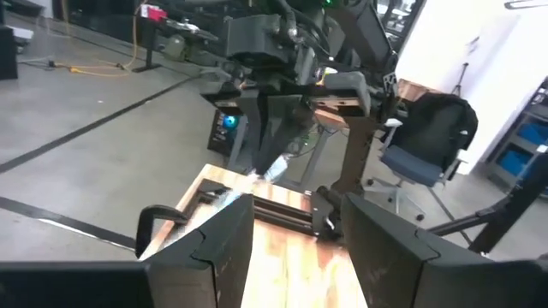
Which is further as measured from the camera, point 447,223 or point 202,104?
point 202,104

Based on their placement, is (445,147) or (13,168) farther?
(445,147)

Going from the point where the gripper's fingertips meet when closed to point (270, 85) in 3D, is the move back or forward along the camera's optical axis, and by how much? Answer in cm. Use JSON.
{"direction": "forward", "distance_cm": 17.2}

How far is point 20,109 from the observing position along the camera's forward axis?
7.536 feet

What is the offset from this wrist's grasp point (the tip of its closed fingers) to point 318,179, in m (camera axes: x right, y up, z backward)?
(0.421, -0.207, -2.664)

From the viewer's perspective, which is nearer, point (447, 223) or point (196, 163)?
point (447, 223)

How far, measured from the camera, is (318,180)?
9.044ft

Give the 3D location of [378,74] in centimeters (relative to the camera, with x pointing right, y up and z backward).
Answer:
(17.1, 13.6, -45.8)

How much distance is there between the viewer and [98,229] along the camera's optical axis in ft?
4.997

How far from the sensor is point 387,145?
261.4cm

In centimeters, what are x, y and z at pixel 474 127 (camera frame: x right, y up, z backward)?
(169.9, 24.5, -234.3)

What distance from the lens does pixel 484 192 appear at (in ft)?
12.391

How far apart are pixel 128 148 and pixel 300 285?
2.163 metres

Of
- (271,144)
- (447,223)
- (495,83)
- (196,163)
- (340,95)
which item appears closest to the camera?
(340,95)

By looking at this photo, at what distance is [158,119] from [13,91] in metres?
1.250

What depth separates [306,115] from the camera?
27.8 centimetres

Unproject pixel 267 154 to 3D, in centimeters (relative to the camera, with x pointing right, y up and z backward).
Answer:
(-0.8, 0.2, -27.0)

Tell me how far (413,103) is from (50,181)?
2.920 m

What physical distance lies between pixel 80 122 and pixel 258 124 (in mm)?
2718

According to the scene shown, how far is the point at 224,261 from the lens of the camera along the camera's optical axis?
0.064 metres

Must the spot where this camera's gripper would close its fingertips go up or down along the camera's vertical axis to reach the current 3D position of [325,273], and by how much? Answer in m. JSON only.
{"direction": "down", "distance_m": 0.245}

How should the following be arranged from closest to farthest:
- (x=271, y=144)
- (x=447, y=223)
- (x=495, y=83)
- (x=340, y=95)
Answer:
1. (x=340, y=95)
2. (x=271, y=144)
3. (x=447, y=223)
4. (x=495, y=83)

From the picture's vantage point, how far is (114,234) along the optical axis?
152.8 centimetres

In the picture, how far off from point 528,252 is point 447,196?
87.4 centimetres

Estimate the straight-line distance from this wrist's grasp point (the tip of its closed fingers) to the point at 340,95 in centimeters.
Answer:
16.3

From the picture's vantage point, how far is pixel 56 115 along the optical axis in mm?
2370

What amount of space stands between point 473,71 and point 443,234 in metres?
4.325
